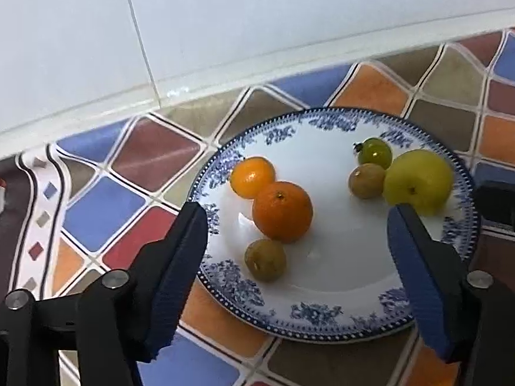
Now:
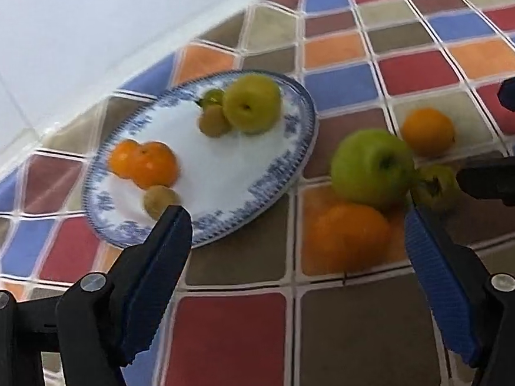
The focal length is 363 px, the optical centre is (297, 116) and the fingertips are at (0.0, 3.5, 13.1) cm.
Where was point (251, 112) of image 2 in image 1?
[414, 197]
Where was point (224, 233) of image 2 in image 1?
[335, 341]
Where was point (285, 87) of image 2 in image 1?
[457, 176]
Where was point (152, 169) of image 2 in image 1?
[279, 215]
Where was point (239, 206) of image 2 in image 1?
[363, 316]
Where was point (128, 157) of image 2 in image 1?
[256, 182]
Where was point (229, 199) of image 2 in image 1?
[355, 299]
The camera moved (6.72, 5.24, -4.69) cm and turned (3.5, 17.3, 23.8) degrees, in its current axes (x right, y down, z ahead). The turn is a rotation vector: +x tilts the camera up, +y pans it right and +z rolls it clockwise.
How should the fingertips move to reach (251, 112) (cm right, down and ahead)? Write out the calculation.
Match in image 1: (414, 197)
Lens distortion: too large to triangulate
Estimated depth ~ 28.7 cm
Right of the camera = (x - centre x) * depth / focal length = (251 - 297) * 28.7 / 363 = -3.6 cm
Down from the camera = (y - centre y) * depth / focal length = (112 - 116) * 28.7 / 363 = -0.3 cm
Offset = (right, down, depth) - fingertips = (-3.6, -0.3, 28.7) - (0.0, 3.5, 13.1) = (-3.6, -3.8, 15.6) cm
Between the fingers? no
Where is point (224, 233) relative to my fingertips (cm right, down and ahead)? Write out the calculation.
Match in image 1: (335, 341)
Lens distortion: too large to triangulate
Estimated depth ~ 21.7 cm
Right of the camera ~ -4.6 cm
Down from the camera ~ 7.4 cm
Offset = (right, down, depth) - fingertips = (-4.6, 7.4, 21.7) - (0.0, 3.5, 13.1) = (-4.6, 3.9, 8.6) cm
Between the fingers? no
